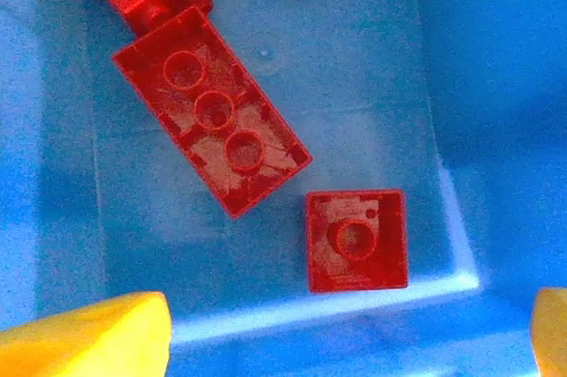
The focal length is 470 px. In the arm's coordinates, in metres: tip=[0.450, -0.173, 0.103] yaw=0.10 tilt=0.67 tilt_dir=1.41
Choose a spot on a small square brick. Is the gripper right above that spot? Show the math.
Small square brick: at (355, 239)
Spot straight below the gripper: (309, 284)
Error right in the picture ≈ 0.016 m
Error up in the picture ≈ 0.016 m
Picture right, in the arm's axes = (cos(yaw), sin(yaw)) = (cos(0.10), sin(0.10)) = (0.995, 0.100)
Picture up, in the arm's axes = (-sin(yaw), cos(yaw)) = (-0.100, 0.995)
Move = error right * picture right + error up * picture up = 0.016 * (0.995, 0.100) + 0.016 * (-0.100, 0.995) = (0.014, 0.018) m
Target = tip + move = (0.450, -0.173) + (0.014, 0.018) = (0.464, -0.155) m
Length of the move = sqrt(0.014^2 + 0.018^2) = 0.023 m
Lined up (within 0.02 m)? 0.023 >= 0.02, so no
